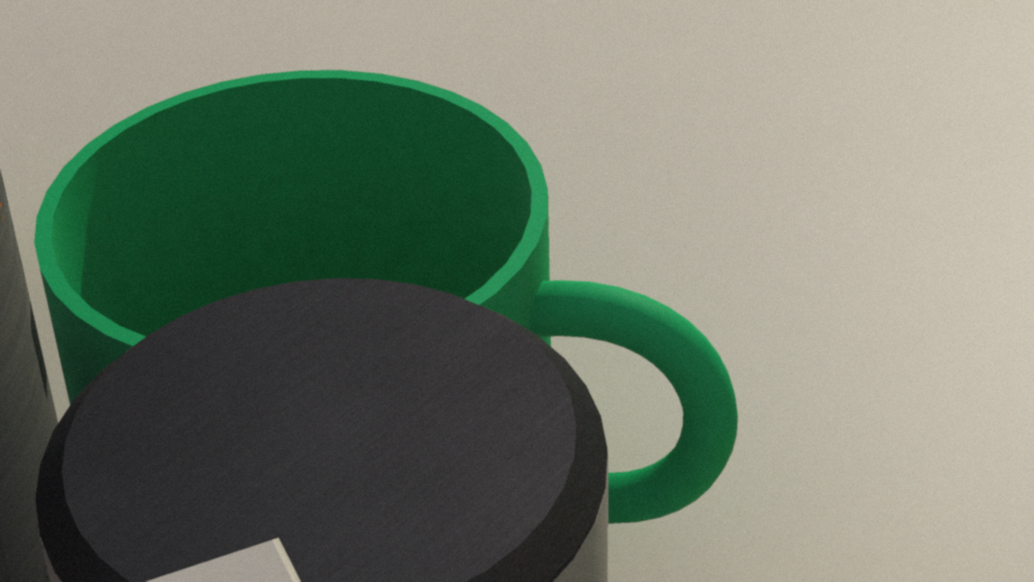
Next: the surface at (7, 132) or the surface at (64, 200), which is closer to the camera? Return JSON. -> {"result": "surface at (64, 200)"}
The surface at (7, 132) from the surface at (514, 282), distance? I need it in centimetres. No need to be exact. Return JSON. -> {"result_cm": 23}
Based on this photo, what's the distance between the surface at (64, 200) and the surface at (473, 132)? I need it in centimetres. No need to be exact. Return JSON. -> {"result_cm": 8}
What's the depth of the surface at (569, 397) in this frame? I need it in centimetres. No need to be exact. Return JSON. -> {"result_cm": 25}
Which one's further back, the surface at (514, 282) or the surface at (891, 244)? Return JSON. -> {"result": "surface at (891, 244)"}
